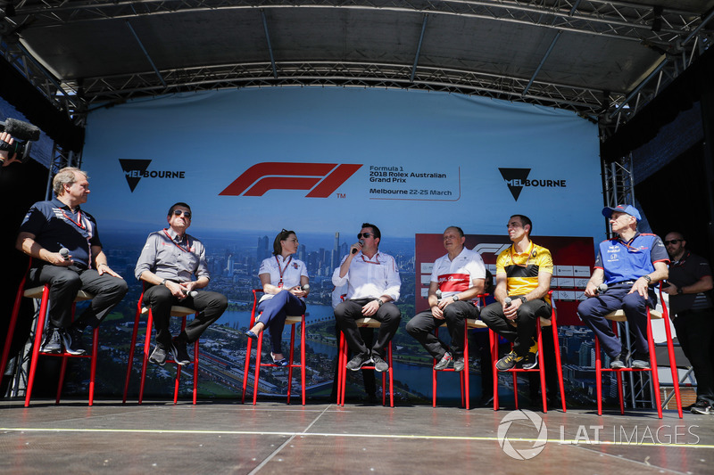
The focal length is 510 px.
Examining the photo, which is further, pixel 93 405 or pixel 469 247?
pixel 469 247

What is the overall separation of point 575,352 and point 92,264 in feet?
14.0

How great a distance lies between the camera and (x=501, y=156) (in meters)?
5.45

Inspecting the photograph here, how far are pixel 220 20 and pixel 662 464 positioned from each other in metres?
4.64

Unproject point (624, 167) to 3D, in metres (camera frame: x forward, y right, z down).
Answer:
(5.21, 2.71, -0.72)

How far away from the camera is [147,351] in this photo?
3406mm

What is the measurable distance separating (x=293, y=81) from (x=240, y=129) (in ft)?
2.60

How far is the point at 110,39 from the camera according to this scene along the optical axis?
15.2ft

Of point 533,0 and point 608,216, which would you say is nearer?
point 608,216

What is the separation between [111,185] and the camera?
17.1 feet

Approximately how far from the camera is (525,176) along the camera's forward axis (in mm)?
5402

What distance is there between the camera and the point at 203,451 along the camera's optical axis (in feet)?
4.44

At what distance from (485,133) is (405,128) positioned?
87 centimetres

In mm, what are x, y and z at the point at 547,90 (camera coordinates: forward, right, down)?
(5453, 2025, -1565)

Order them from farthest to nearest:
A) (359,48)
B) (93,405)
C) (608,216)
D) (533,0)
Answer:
1. (359,48)
2. (533,0)
3. (608,216)
4. (93,405)

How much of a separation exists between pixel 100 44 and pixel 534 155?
438 cm

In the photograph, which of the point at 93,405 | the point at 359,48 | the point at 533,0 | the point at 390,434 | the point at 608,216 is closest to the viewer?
the point at 390,434

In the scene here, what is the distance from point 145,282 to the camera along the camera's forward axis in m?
3.62

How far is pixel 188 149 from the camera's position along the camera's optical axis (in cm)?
538

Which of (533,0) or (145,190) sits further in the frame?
(145,190)

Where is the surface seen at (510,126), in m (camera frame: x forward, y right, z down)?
(5.52, 1.66, -1.19)

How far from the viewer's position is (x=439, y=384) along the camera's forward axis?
4.82m

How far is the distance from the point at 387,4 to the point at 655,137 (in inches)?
110
